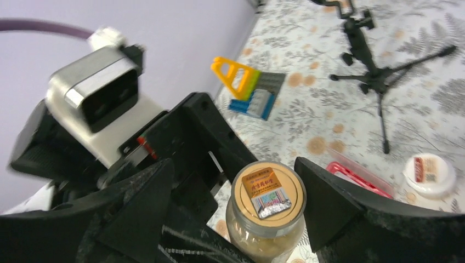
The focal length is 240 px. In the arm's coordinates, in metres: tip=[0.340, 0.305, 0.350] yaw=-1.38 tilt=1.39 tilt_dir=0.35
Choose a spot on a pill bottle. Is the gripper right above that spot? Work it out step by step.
Pill bottle: at (265, 221)
Going straight down, the gripper lands at: (376, 215)
Offset right in the picture ≈ 0.025 m (measured parallel to the ground, though from here the point appears left of the landing spot)
Offset up in the picture ≈ -0.036 m
Picture right, in the arm's axes = (cos(yaw), sin(yaw)) = (cos(-1.38), sin(-1.38)) = (0.190, -0.982)
Picture up, in the arm's axes = (-sin(yaw), cos(yaw)) = (0.982, 0.190)
Move = offset right * picture right + offset up * picture up = 0.025 * (0.190, -0.982) + (-0.036) * (0.982, 0.190) = (-0.031, -0.031) m
New position = tip + move = (0.340, 0.305) + (-0.031, -0.031) = (0.309, 0.274) m
Length of the move = sqrt((-0.031)^2 + (-0.031)^2) = 0.044 m
Lined up (within 0.02 m)? 0.044 >= 0.02, so no
